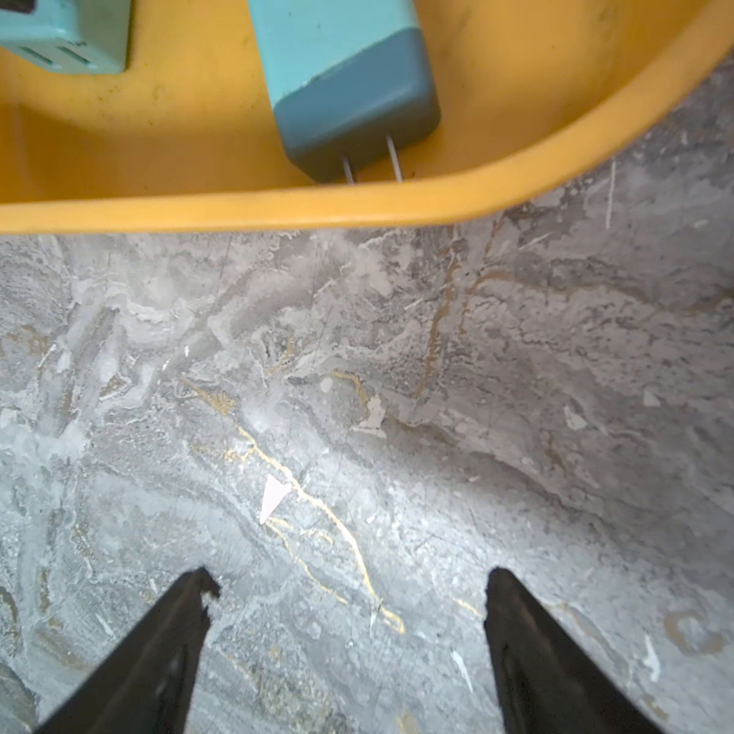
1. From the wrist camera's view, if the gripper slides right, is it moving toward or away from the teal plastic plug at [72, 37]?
away from
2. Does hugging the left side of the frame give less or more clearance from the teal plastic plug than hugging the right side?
less
